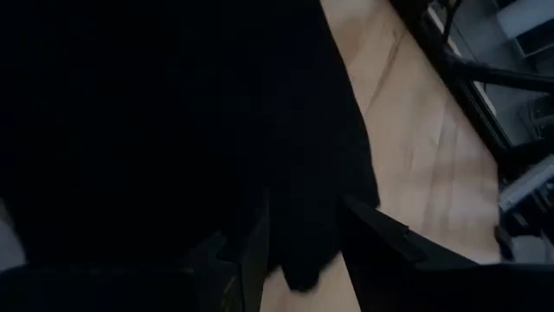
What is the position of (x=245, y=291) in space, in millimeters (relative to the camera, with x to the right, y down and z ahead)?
(-8, 32, 67)

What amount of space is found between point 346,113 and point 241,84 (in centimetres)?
11.9

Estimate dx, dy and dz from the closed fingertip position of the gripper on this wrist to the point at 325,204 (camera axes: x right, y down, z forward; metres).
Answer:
(0.023, 0.013, 0.092)

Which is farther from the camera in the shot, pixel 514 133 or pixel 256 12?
pixel 514 133

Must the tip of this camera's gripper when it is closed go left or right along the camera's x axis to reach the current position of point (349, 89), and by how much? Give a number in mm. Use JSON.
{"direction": "right", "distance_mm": 63}

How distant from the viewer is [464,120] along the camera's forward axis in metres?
0.510

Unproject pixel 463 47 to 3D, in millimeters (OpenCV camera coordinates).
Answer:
(2589, -1573, 3897)

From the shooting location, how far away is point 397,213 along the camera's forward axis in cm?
29.6

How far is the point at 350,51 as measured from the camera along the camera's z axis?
33.2 cm

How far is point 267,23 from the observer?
23.3cm

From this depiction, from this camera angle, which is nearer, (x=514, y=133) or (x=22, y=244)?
(x=22, y=244)

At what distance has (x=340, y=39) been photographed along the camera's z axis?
1.074 ft

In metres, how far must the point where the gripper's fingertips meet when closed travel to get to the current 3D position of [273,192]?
0.064

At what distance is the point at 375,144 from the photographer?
1.010 ft

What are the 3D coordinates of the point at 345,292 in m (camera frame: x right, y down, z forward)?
(0.053, 0.105, 0.220)

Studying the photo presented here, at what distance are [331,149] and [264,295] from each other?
0.118 meters

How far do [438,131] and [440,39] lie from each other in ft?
0.579

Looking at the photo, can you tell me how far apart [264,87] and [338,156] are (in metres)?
0.082

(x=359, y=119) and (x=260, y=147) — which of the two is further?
(x=359, y=119)

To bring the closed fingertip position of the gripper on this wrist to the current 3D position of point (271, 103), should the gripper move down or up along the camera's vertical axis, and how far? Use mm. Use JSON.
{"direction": "up", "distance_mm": 58}

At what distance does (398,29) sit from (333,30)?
0.184 m

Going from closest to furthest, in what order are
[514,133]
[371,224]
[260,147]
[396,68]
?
[371,224]
[260,147]
[396,68]
[514,133]

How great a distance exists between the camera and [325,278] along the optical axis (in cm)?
21.2

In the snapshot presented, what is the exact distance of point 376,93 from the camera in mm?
343

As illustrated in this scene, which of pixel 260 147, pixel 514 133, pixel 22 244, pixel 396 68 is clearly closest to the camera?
pixel 22 244

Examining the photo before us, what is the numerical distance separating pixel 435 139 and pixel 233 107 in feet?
1.143

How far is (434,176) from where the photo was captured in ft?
1.219
